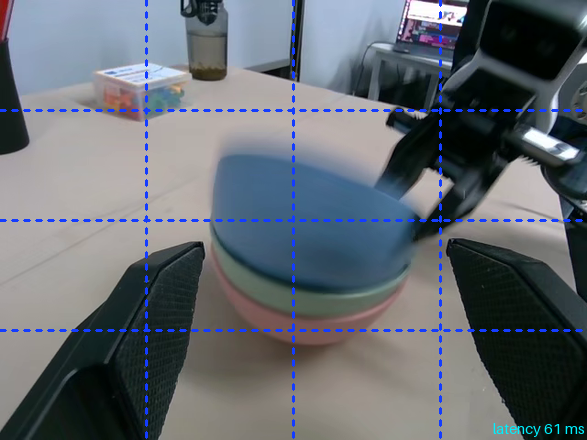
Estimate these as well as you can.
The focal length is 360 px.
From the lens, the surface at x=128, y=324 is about 62 mm away.
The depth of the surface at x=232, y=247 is 200 mm.
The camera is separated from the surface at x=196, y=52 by 779 mm.
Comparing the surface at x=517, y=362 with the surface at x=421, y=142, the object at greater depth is the surface at x=421, y=142.
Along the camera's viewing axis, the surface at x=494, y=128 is 199 mm out.
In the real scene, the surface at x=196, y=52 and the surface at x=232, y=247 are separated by 715 mm, point to point.
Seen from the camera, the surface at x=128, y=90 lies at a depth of 565 mm.
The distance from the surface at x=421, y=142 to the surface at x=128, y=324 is 201 mm.
